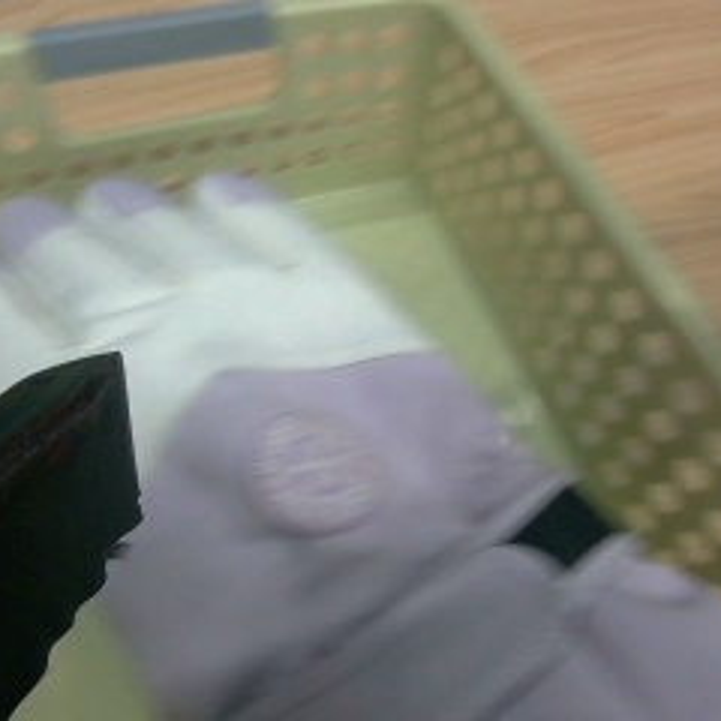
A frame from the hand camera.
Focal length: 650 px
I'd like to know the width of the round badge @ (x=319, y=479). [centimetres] 2.9 centimetres.
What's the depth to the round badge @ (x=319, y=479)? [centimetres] 13.8 centimetres.
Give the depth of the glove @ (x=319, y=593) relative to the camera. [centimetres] 12.9 centimetres.
